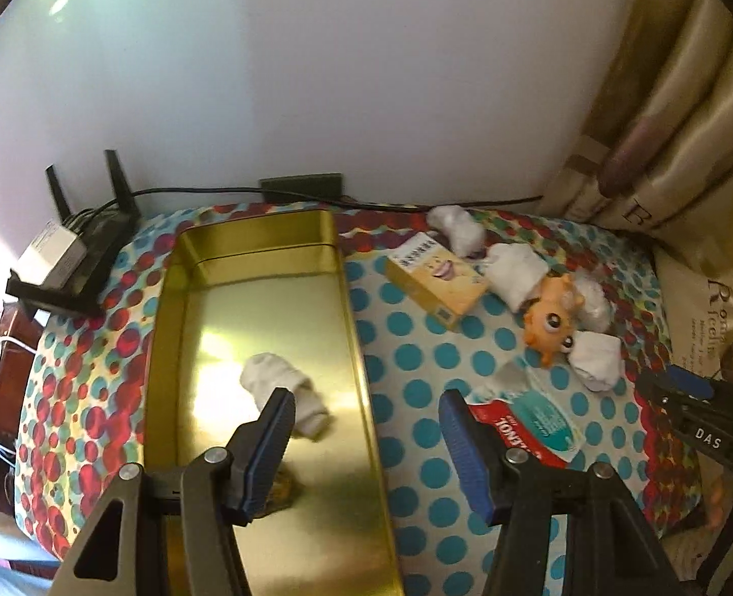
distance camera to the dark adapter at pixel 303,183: 361mm
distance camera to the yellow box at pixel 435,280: 276mm
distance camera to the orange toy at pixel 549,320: 240mm
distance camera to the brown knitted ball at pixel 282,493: 178mm
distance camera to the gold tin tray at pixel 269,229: 294mm
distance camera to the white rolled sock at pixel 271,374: 199mm
